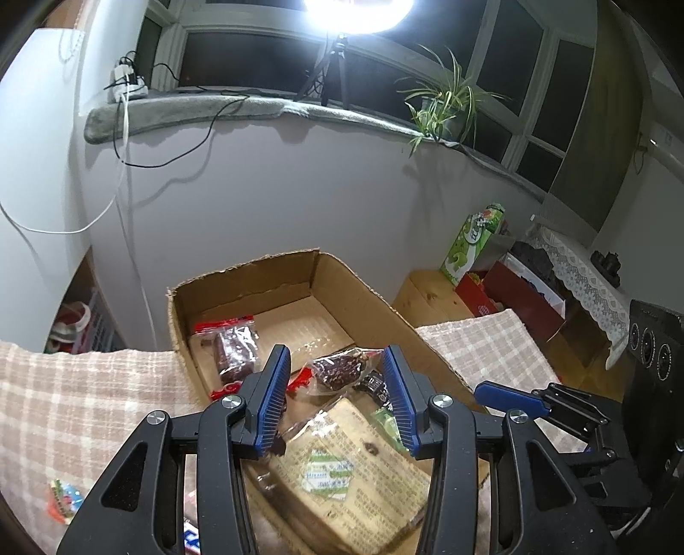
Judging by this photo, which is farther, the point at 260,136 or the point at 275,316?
the point at 260,136

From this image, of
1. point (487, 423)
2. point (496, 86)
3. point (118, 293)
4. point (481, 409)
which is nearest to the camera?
point (487, 423)

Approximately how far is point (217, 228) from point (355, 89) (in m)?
1.05

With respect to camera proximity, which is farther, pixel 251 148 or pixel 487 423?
pixel 251 148

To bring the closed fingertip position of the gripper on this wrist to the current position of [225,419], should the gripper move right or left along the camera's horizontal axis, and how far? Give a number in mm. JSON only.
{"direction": "left", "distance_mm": 34}

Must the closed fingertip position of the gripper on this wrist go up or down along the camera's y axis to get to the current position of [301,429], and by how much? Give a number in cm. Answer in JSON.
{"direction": "down", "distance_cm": 6.1}

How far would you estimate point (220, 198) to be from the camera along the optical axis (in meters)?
0.51

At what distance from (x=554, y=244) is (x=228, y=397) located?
134.8cm

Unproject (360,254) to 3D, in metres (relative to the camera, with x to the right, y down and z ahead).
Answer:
(0.067, -0.086, 0.756)

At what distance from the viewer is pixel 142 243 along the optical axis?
495 millimetres

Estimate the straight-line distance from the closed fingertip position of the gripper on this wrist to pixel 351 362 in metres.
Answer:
0.08

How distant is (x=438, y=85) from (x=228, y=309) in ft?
5.25

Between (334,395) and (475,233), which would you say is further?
(475,233)

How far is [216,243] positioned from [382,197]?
428 millimetres

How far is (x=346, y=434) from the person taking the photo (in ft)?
0.52

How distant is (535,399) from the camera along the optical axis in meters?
0.13

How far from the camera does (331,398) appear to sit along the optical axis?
191 millimetres

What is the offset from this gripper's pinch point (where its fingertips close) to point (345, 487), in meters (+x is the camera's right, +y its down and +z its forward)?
(0.006, 0.096, 0.001)

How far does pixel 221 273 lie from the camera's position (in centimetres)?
21.9

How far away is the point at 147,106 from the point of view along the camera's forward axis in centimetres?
31.2

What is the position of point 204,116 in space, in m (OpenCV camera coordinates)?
(-0.253, -0.318, 0.379)

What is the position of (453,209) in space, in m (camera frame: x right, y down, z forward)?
(0.373, -0.238, 0.762)

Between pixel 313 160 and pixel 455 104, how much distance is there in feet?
1.24

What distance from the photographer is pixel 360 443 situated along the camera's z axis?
0.16 meters

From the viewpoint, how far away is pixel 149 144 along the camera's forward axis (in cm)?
36.7

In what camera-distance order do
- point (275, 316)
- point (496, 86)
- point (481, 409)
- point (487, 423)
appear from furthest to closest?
point (496, 86)
point (275, 316)
point (481, 409)
point (487, 423)

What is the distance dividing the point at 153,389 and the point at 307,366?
142mm
